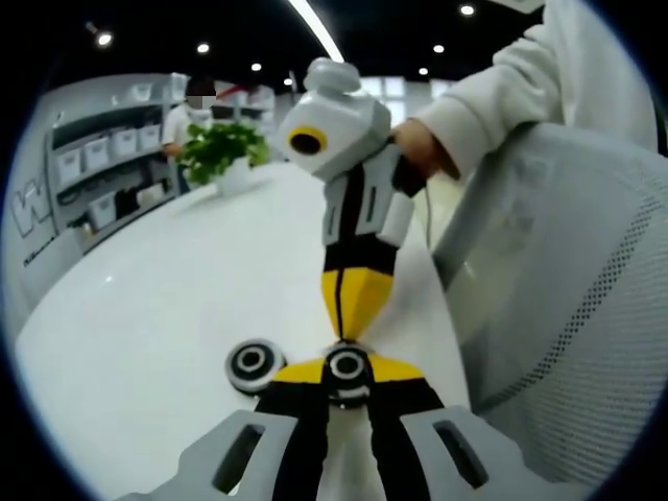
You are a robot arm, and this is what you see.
<question>Camera-to-pixel 344,329 range? Measure in inches. Digits only.</question>
<answer>5.4</answer>
<question>I need to know which is nearer the camera, pixel 498,177 or pixel 379,134.</question>
<answer>pixel 379,134</answer>
<question>Checking: how far is pixel 379,134 from pixel 348,269? Measure in inches. Digits only.</question>
<answer>3.7</answer>
<question>For this image, is the camera closer to pixel 431,307 or not, when compared with pixel 215,193? Write 1 for yes and 0 for no.</question>
<answer>1</answer>
<question>Need depth of pixel 348,269 from the camera. Measure in inches. Digits only.</question>
<answer>5.5</answer>
